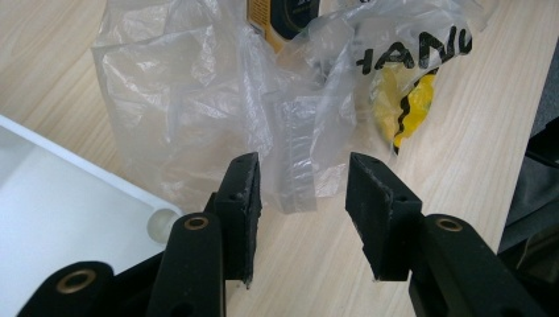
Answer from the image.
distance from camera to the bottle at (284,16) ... 7.7 inches.
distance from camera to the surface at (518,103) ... 9.3 inches.
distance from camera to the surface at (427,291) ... 2.7 inches.
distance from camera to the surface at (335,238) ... 8.2 inches.
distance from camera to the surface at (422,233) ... 2.8 inches.
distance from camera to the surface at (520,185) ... 11.8 inches.
